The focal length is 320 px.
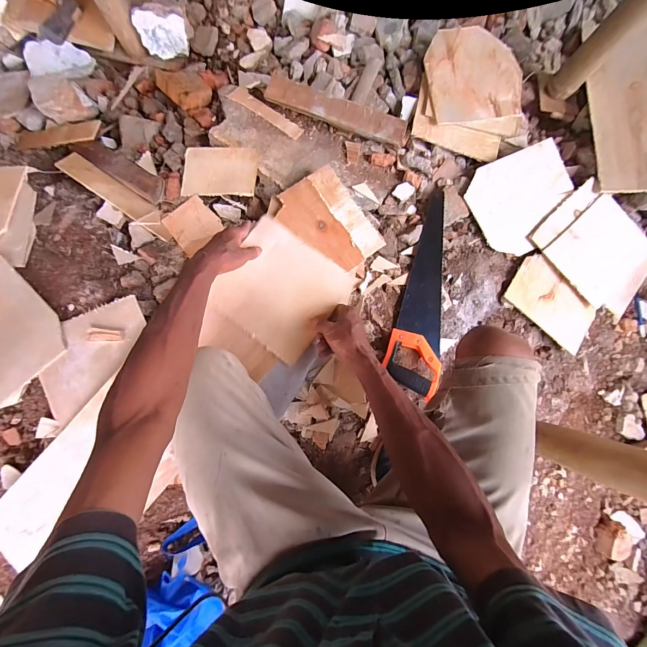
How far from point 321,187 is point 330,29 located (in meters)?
0.431

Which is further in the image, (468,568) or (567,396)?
(567,396)

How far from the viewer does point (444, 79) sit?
0.720 meters

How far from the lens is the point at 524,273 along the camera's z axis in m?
0.700

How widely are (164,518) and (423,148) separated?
3.320 feet

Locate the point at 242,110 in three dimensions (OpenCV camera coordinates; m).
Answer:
(-0.191, -0.502, 0.749)

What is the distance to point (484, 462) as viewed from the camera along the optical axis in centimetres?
41.1

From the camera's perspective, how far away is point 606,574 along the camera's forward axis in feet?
2.498

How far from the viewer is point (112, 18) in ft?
2.400

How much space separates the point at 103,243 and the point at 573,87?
3.816 feet

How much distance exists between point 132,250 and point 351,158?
1.744 ft

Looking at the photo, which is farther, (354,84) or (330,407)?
(354,84)

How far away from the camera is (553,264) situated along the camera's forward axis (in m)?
0.713

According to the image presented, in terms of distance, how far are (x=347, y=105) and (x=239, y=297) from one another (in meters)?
0.504

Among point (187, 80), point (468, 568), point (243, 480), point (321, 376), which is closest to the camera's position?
point (468, 568)

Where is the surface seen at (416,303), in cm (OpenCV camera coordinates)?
(20.3, -4.3, 68.9)

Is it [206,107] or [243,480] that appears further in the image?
[206,107]

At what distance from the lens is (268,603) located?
0.914ft

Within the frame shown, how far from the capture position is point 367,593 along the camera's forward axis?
0.262 metres

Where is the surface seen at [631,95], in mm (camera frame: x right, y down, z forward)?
(706, -524, 728)

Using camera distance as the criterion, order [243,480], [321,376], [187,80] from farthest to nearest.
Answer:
[187,80], [321,376], [243,480]

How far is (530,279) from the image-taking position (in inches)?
27.61

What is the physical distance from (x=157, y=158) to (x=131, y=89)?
9.03 inches
